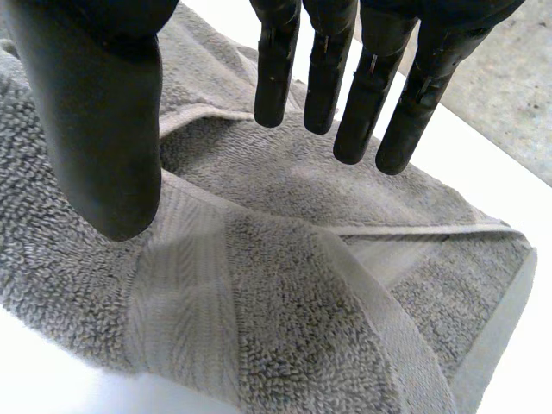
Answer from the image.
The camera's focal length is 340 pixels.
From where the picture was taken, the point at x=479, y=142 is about 54.7 cm away.
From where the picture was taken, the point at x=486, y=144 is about 55.1 cm away.
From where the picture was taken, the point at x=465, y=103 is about 59.0 cm away.
